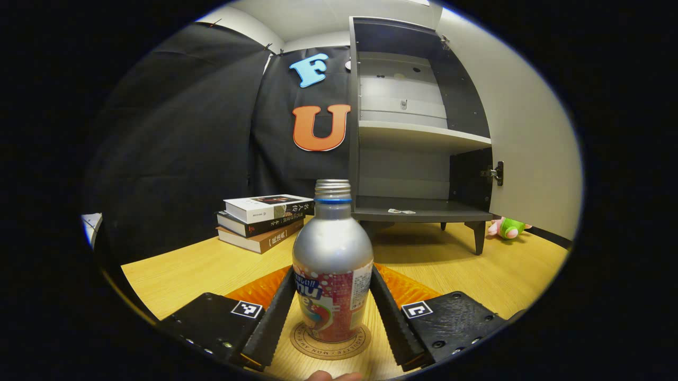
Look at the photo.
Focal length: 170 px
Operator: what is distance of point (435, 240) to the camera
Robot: approximately 0.450m
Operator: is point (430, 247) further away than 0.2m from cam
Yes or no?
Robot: yes
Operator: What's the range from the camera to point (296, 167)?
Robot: approximately 0.768m
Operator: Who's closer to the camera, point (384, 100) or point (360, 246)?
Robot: point (360, 246)
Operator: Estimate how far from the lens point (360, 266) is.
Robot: approximately 0.098m
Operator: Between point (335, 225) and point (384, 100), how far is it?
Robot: approximately 0.625m
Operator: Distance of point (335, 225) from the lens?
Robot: approximately 0.107m
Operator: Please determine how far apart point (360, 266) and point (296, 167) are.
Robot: approximately 0.725m
